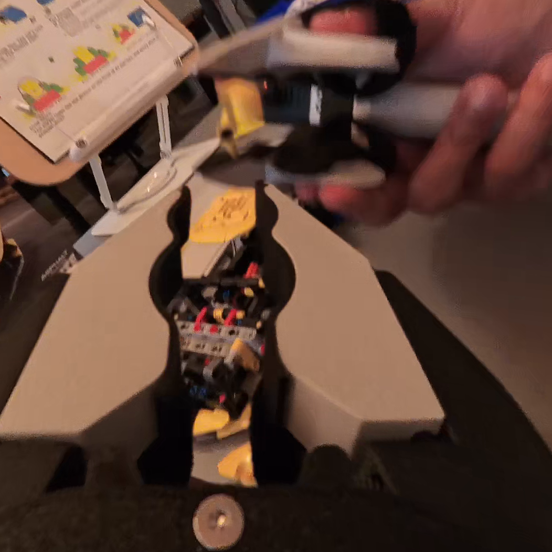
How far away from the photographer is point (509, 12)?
0.178 metres

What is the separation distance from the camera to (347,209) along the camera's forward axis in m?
0.203

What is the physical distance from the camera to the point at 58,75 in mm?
482

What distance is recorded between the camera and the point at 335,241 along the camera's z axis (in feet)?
0.352

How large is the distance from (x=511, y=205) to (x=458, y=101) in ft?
0.396

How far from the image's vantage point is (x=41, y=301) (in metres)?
0.082

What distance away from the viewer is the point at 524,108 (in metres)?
0.166

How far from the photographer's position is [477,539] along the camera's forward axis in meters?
0.055

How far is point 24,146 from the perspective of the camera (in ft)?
1.486

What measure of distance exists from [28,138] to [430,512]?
0.541 metres

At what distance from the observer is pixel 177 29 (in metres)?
0.578

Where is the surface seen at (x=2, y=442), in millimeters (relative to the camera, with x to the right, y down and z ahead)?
(-40, 24, 61)

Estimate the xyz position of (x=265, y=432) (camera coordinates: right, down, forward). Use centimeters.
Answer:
(-0.9, 8.0, 23.6)

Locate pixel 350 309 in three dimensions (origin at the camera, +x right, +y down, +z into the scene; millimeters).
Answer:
(14, 6, 88)
